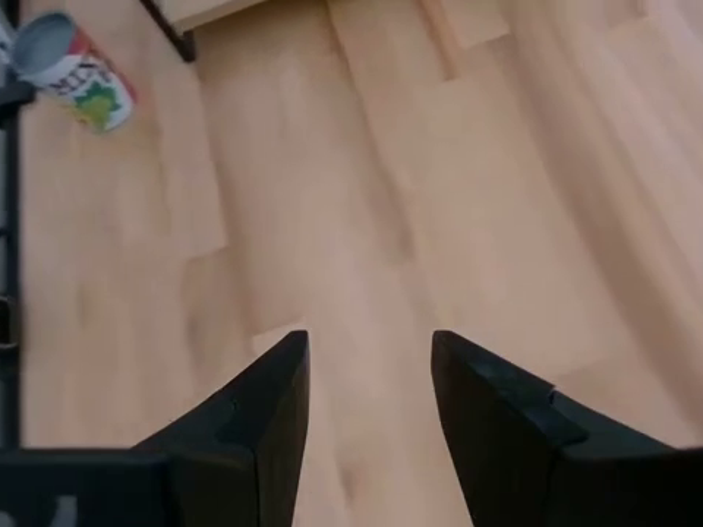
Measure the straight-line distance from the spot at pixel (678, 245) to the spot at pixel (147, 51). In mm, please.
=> 495 mm.
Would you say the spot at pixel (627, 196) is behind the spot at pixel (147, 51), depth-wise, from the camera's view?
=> No.
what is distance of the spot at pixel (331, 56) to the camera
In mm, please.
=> 428 mm.
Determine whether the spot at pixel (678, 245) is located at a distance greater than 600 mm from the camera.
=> No.
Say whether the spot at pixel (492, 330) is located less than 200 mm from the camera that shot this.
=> No.
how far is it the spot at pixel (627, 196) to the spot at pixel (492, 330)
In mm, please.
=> 135 mm.
